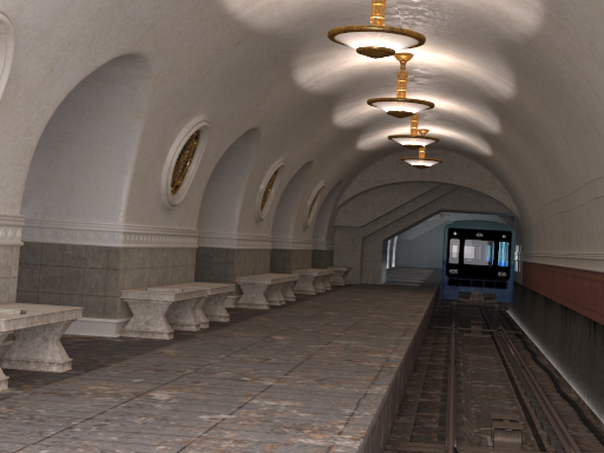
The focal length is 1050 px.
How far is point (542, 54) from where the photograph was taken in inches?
460

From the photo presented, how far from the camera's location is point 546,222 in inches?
852

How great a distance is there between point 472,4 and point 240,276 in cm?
786

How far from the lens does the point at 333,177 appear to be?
26.2m

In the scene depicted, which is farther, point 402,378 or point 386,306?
point 386,306

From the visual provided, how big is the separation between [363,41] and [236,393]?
410cm

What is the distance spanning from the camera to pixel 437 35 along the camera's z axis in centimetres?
1368

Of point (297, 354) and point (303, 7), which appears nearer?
point (297, 354)

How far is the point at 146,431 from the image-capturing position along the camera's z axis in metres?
6.19

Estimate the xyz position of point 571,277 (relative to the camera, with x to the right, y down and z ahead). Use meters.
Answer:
(4.52, 0.86, 17.39)

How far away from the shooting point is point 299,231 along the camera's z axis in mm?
24312

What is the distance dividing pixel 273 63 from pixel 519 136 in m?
6.55

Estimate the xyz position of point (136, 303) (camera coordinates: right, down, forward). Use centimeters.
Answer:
(-181, 84, 1166)

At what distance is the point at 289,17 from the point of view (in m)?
12.1

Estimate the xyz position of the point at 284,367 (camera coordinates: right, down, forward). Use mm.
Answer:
(-150, 1273, 9610)

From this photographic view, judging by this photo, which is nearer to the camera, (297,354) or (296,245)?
(297,354)

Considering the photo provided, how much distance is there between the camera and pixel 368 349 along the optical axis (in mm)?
11640

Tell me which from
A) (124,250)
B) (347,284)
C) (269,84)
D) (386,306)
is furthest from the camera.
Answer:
(347,284)

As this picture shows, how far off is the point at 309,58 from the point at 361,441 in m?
8.97

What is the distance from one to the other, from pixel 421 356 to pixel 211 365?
40.3ft

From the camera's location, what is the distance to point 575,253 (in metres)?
16.8

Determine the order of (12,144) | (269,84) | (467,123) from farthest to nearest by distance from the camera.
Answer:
(467,123) > (269,84) > (12,144)

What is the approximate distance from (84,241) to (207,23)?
280 centimetres
